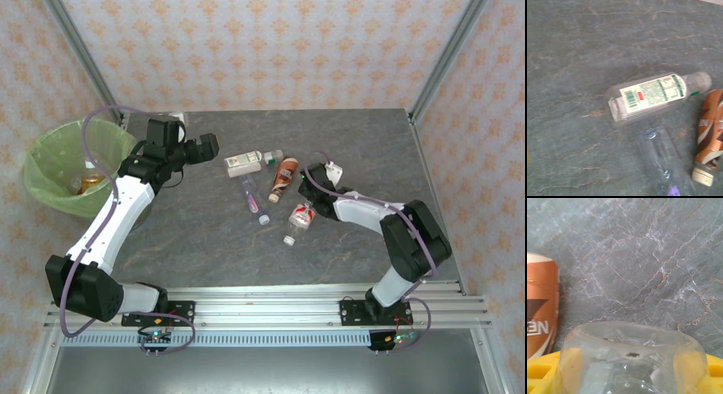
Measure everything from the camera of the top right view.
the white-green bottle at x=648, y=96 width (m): 0.05
